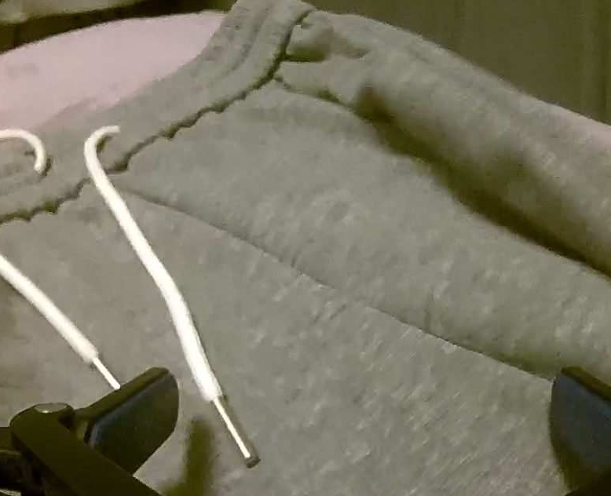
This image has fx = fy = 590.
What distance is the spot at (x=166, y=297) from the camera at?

0.21 metres.

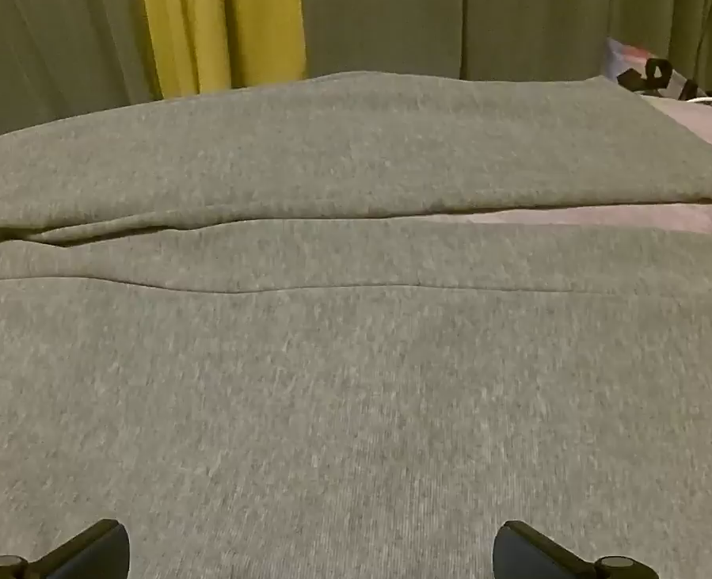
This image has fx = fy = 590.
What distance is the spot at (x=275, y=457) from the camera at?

0.28 metres.

